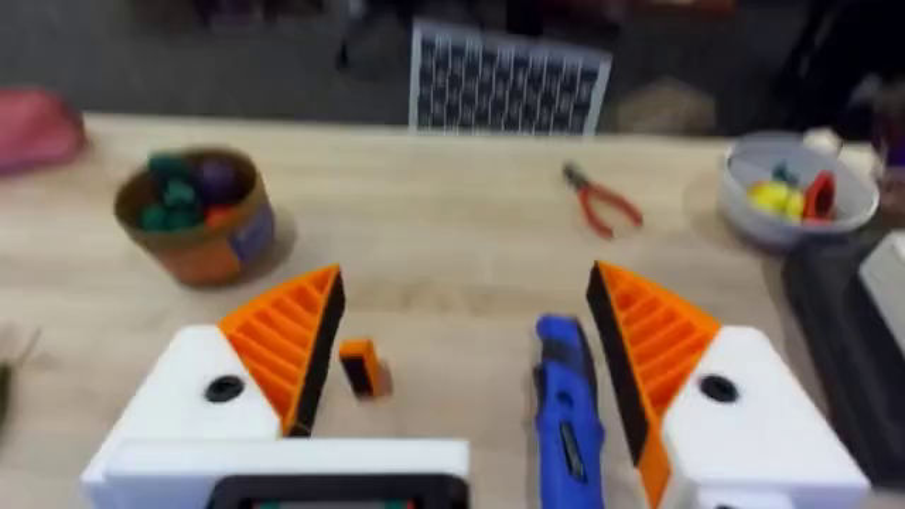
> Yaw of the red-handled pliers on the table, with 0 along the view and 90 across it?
23 degrees
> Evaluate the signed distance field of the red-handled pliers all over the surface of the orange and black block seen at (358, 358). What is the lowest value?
30 centimeters
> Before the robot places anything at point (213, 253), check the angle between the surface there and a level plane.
83 degrees
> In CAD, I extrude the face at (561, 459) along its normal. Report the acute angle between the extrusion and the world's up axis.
22 degrees
